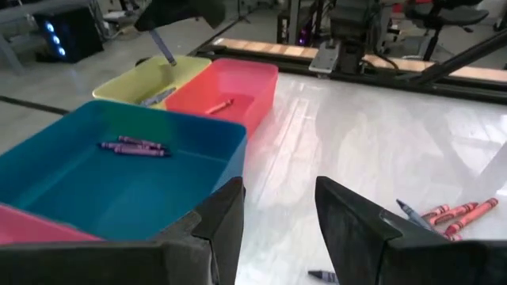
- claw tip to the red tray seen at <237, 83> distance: 0.417m
